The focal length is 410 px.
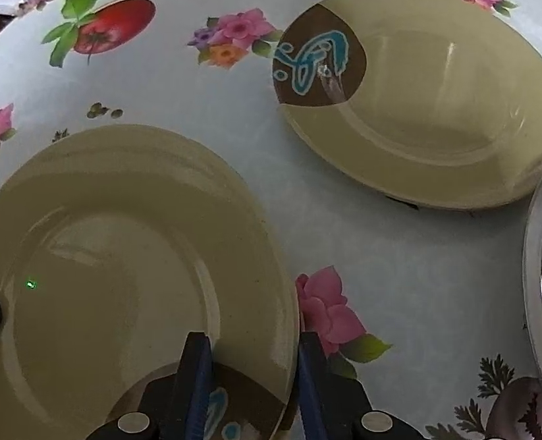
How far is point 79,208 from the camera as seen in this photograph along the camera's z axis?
14.9 cm

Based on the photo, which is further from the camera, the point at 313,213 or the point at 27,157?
the point at 27,157

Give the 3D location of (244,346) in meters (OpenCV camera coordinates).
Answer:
(-0.008, 0.040, 0.123)

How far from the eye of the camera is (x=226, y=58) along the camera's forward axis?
220 millimetres

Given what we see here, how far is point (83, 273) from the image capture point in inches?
5.77

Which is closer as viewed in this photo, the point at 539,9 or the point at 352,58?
the point at 352,58

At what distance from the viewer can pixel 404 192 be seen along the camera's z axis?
0.148 meters

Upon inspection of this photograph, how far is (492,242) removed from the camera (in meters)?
0.152

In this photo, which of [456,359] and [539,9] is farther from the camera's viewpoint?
[539,9]

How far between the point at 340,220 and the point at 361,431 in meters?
0.101

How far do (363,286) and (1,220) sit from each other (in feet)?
0.505

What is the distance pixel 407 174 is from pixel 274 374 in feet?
0.305

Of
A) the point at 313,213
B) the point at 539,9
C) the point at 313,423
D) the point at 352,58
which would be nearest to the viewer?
the point at 313,423

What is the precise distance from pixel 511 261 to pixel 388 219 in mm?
57

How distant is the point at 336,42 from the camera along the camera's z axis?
7.73 inches

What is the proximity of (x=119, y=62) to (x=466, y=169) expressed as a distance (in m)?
0.212

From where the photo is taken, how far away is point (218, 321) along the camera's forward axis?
0.129 m

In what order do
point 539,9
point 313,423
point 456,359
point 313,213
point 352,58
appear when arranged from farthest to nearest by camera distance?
point 539,9, point 352,58, point 313,213, point 456,359, point 313,423

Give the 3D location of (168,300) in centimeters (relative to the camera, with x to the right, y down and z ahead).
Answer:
(-3.6, 2.8, 13.7)

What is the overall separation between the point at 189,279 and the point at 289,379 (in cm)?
4.9

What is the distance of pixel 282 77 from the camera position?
0.592 feet

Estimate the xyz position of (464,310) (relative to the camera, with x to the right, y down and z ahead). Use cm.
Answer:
(7.5, 3.4, 14.2)

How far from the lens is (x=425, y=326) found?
141mm
